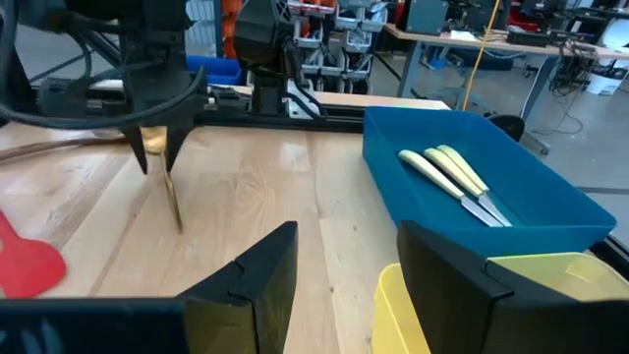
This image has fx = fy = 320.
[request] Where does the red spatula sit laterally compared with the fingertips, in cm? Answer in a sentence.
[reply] Centering the tool tip on the red spatula calls for a sideways translation of 24.6 cm left.
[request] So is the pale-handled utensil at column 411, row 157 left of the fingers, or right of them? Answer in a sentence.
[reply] To bring the tool in line with the pale-handled utensil at column 411, row 157, nudge it right.
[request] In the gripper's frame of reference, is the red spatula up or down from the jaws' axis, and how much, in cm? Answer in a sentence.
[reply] According to the wrist camera, the red spatula sits relative to the claw's center line at 9.9 cm down.
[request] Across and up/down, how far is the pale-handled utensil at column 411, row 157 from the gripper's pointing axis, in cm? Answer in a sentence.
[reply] Aligning the claw with the pale-handled utensil at column 411, row 157 in the gripper's own frame takes 12.1 cm right and 7.2 cm down.
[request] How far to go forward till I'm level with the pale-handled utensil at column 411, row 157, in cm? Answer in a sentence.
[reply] The remaining forward travel before the fingers are even with the pale-handled utensil at column 411, row 157 is 32.7 cm.
